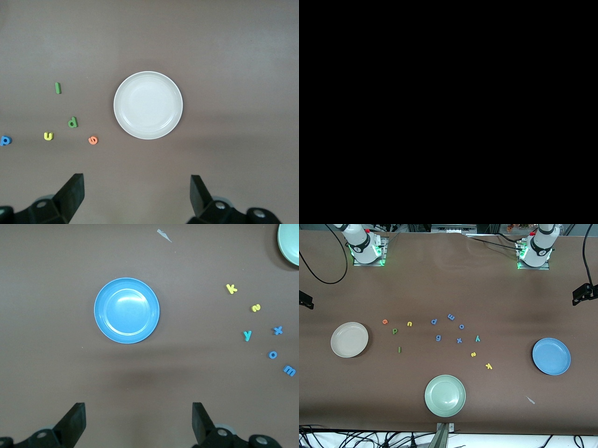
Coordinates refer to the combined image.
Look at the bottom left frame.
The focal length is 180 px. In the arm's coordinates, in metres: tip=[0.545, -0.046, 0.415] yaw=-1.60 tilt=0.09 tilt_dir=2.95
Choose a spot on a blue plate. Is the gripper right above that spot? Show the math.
Blue plate: pixel (127, 310)
Spot straight below the gripper: (149, 334)
Error right in the image ≈ -0.068 m
Error up in the image ≈ 0.073 m
Image right, in the arm's axes = (cos(yaw), sin(yaw)) = (cos(-1.60), sin(-1.60)) = (-0.029, -1.000)
Image up, in the arm's axes = (-sin(yaw), cos(yaw)) = (1.000, -0.029)
Move = error right * image right + error up * image up = -0.068 * (-0.029, -1.000) + 0.073 * (1.000, -0.029) = (0.075, 0.066) m
New position = tip + move = (0.545, -0.046) + (0.075, 0.066) = (0.620, 0.020) m
Length of the move = sqrt(0.075^2 + 0.066^2) = 0.100 m
Lined up (within 0.02 m)? 0.100 >= 0.02, so no
